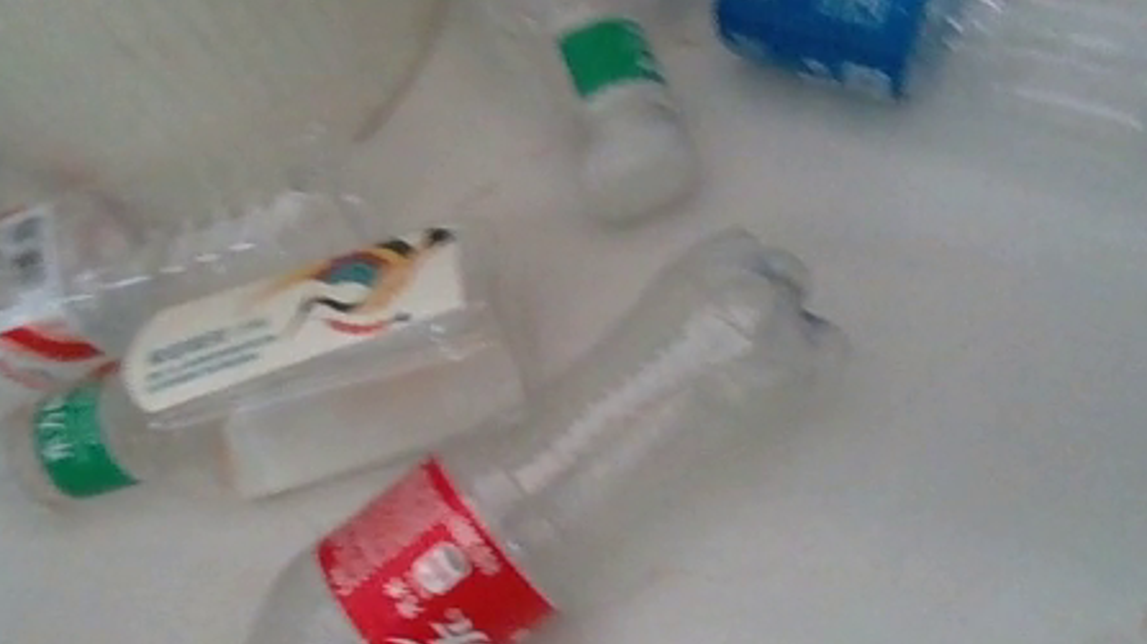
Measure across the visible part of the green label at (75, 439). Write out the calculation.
Physical size ≈ 3.7 cm
Edge pixels: (59, 397), (97, 494)
Apparent size = √((97 - 59)² + (494 - 397)²) = 104 px
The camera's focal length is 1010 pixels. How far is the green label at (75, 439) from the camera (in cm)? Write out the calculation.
Depth = focal length × physical size / apparent size = 1010 × 3.7 / 104 = 35.9 cm
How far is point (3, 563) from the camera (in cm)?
38.9
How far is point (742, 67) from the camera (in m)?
0.382
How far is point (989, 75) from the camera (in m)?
0.352
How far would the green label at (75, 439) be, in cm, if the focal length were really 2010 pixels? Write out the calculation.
Depth = focal length × physical size / apparent size = 2010 × 3.7 / 104 = 71.5 cm
